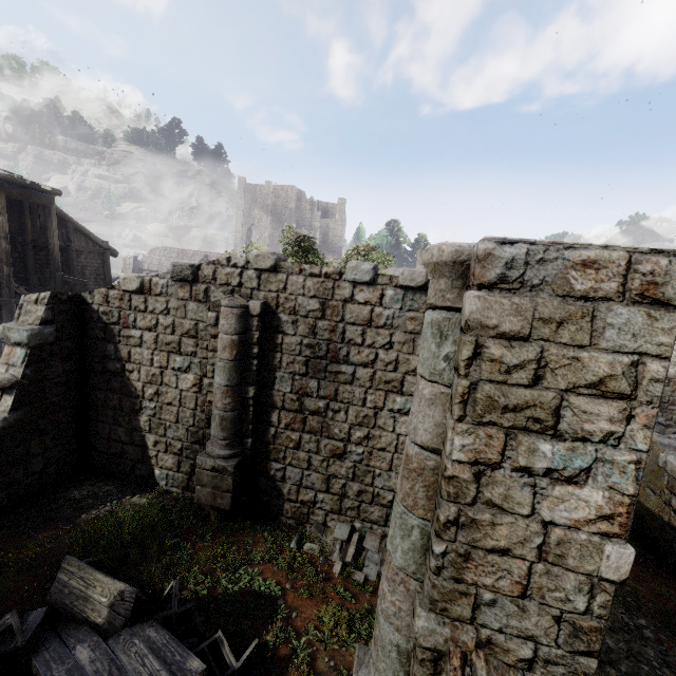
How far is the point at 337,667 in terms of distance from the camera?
5547 millimetres

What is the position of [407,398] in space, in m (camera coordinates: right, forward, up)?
(1.57, 7.69, -1.38)

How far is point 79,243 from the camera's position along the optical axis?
69.0 ft

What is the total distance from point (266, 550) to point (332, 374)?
4.25 meters

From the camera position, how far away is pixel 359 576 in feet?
24.1

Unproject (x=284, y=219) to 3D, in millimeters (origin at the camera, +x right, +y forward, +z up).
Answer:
(-10080, 63875, 22456)

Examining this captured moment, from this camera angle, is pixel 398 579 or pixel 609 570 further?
pixel 398 579

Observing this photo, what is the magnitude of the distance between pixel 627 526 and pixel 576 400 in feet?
3.19

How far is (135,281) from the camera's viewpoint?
8.62m

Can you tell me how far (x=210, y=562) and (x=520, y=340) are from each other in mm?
7913

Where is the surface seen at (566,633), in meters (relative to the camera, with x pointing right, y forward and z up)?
(1.74, 2.57, -2.25)

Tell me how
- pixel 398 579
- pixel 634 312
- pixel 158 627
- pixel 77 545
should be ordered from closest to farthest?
pixel 634 312 < pixel 398 579 < pixel 158 627 < pixel 77 545

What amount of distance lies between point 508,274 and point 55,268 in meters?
22.3

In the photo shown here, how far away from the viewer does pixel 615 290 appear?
224cm

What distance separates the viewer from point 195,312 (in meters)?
8.49

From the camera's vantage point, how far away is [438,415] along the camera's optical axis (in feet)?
9.52

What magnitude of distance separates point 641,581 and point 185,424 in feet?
39.7

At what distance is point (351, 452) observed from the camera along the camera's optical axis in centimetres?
814

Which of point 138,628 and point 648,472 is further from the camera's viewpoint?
point 648,472

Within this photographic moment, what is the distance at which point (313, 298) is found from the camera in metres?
7.84

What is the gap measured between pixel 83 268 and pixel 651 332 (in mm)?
26821

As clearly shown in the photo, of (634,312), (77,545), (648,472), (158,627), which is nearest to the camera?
(634,312)
